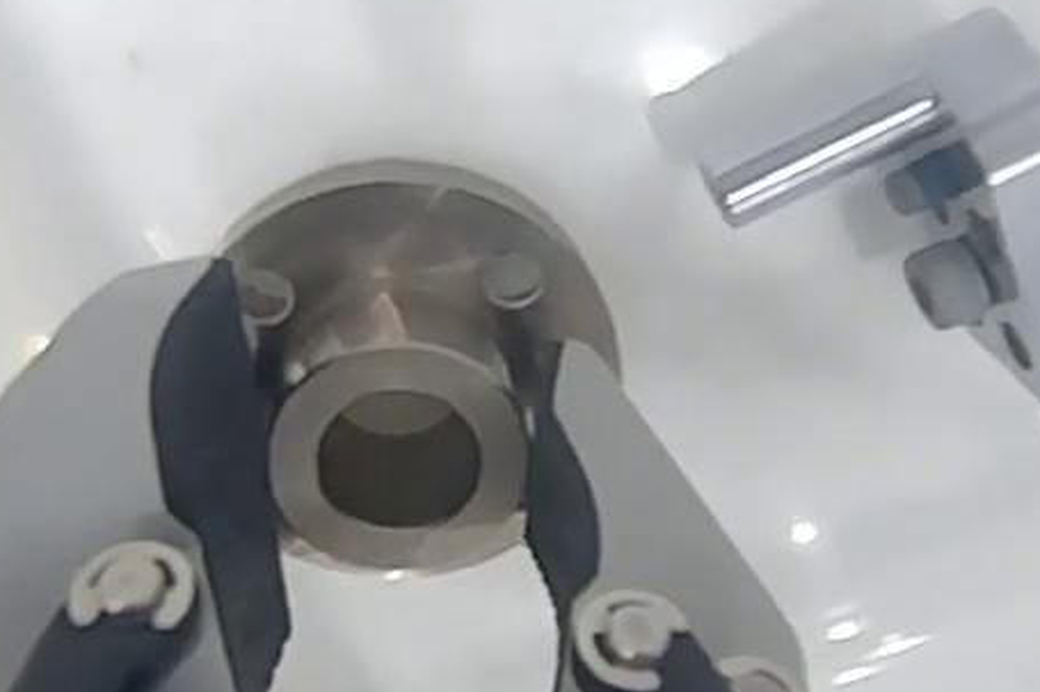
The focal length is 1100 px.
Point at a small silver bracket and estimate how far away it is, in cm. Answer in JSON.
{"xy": [961, 206], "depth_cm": 12.3}
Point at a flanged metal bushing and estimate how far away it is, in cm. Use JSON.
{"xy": [405, 254], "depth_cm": 13.0}
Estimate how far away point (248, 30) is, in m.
0.126
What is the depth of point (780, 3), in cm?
12.6
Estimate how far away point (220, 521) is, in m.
0.109
